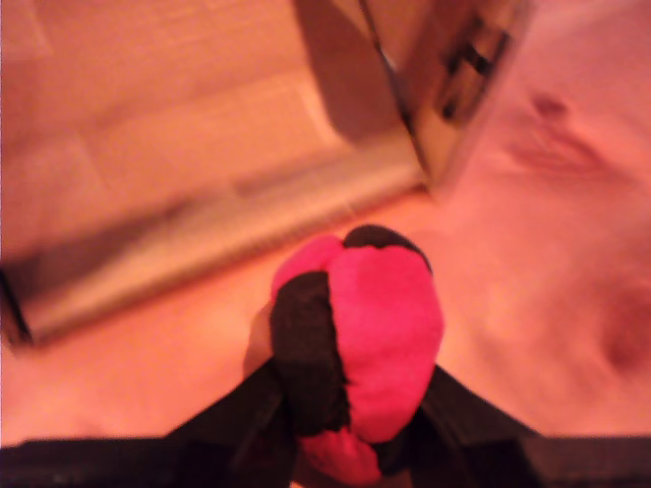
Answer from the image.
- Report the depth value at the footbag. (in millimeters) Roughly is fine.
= 82
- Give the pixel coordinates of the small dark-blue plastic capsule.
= not found
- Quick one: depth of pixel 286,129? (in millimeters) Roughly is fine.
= 157
